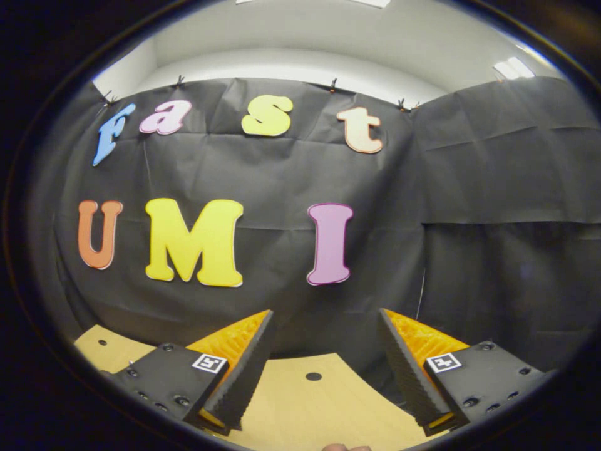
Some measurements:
[request] Could you estimate how far point x=477, y=250 is from the camera? Measure in cm.
[reply] 54.9
[request] distance from camera to point x=365, y=103? Measure in cm.
[reply] 81.4
[request] Point x=489, y=210 is how far from the camera? Measure in cm.
[reply] 49.1
[request] Tell me the distance from the viewpoint to point x=273, y=142. Measure in cm.
[reply] 71.7
[request] depth of point x=309, y=111 relative to point x=166, y=232, how much more
Measure in cm.
[reply] 18.0
[request] Point x=309, y=111 from point x=273, y=142, distance? Measure in cm.
[reply] 25.9
[request] how about point x=375, y=262, is it farther than 50 cm from the camera
[reply] yes
